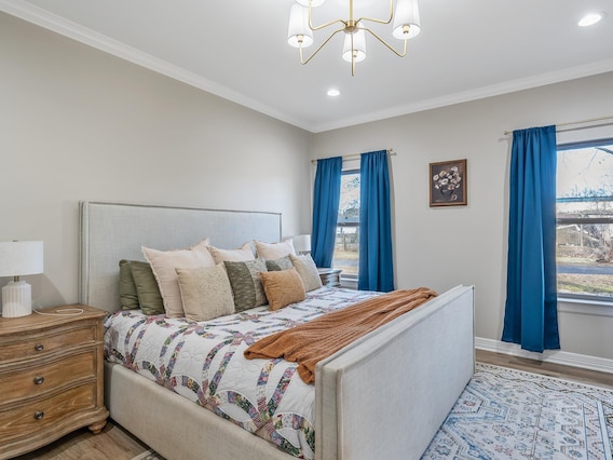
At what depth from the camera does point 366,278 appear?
4.43 m

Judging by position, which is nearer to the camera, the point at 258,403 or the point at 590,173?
the point at 258,403

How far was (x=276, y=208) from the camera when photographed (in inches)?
176

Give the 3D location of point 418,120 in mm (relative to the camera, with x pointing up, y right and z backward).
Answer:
(1307, 1332, -4155)

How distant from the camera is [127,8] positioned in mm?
2349

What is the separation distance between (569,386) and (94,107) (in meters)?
4.38

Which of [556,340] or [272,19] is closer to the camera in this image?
[272,19]

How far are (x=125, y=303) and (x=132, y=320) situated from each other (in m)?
0.30

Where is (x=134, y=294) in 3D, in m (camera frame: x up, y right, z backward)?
(-0.48, -1.30, -2.66)

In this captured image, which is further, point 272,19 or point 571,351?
point 571,351

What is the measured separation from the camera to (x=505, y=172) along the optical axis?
11.8ft

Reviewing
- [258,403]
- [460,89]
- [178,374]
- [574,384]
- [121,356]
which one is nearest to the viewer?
[258,403]

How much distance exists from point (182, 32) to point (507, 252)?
141 inches

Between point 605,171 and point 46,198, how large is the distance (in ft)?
15.5

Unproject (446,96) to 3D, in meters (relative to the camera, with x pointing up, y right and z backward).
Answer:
(1.49, 1.56, -3.88)

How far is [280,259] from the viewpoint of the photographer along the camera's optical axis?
3.26 meters

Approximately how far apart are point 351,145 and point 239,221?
192 centimetres

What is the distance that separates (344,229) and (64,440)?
11.9ft

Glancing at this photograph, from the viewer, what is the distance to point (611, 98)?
3107 millimetres

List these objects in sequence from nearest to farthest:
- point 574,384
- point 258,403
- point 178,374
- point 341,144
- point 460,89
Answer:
point 258,403, point 178,374, point 574,384, point 460,89, point 341,144

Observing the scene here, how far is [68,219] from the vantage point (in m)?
2.57

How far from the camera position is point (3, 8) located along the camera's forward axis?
227cm

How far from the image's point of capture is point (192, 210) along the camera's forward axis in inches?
131
